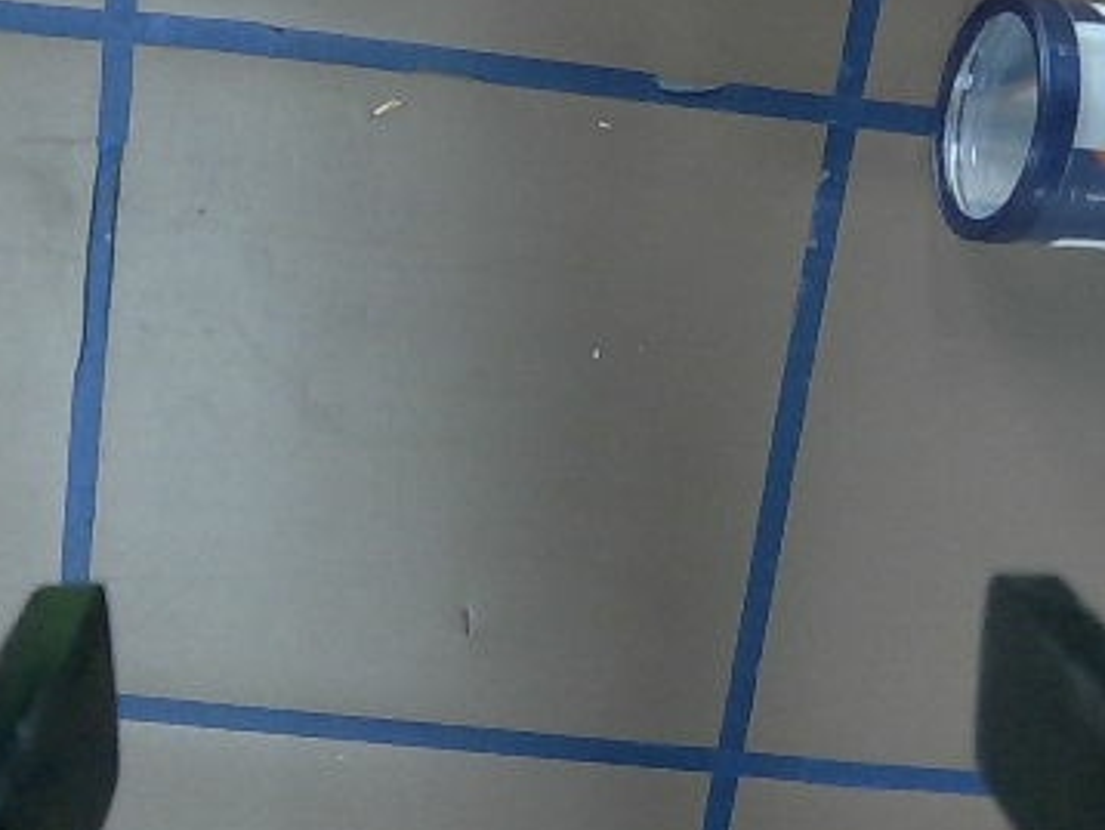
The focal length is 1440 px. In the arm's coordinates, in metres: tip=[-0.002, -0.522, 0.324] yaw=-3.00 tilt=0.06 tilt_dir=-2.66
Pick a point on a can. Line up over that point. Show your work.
Can: pixel (1100, 121)
Spot straight below the gripper: (441, 191)
Gap right in the image ≈ 0.185 m
Gap up in the image ≈ 0.026 m
Image right, in the arm's axes = (cos(yaw), sin(yaw)) = (cos(-3.00), sin(-3.00)) = (-0.990, -0.141)
Image up, in the arm's axes = (-sin(yaw), cos(yaw)) = (0.141, -0.990)
Move = gap right · image right + gap up · image up = 0.185 · (-0.990, -0.141) + 0.026 · (0.141, -0.990) = (-0.179, -0.052) m
Goal = tip + move = (-0.002, -0.522) + (-0.179, -0.052) = (-0.181, -0.574) m
Distance to move = √((-0.179)² + (-0.052)²) = 0.186 m
Lined up to begin with (within 0.02 m)? 0.186 ≥ 0.02, so no
